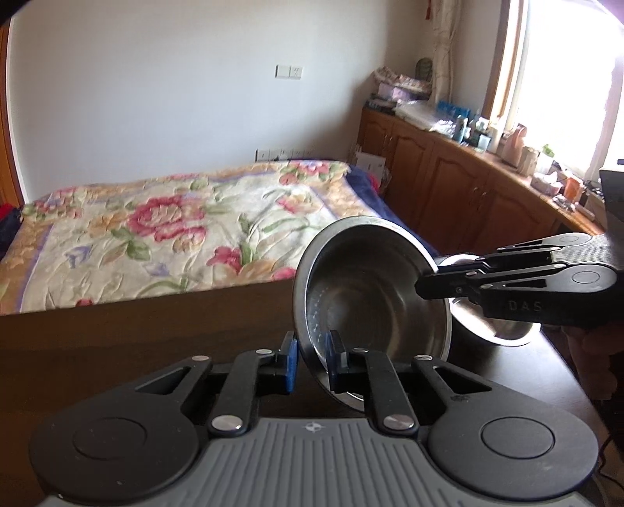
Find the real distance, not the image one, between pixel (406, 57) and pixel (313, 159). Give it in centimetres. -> Estimated: 108 centimeters.
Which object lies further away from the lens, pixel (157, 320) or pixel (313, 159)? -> Pixel (313, 159), it's more distant.
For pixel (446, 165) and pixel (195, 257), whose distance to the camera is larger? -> Pixel (446, 165) is more distant.
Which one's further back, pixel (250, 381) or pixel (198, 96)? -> Pixel (198, 96) is farther.
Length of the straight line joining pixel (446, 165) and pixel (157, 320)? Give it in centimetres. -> Around 146 centimeters, point to point.
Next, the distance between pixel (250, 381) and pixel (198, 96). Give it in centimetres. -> Just about 185 centimeters.
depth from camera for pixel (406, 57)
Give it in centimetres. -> The camera is 163 centimeters from pixel (406, 57).
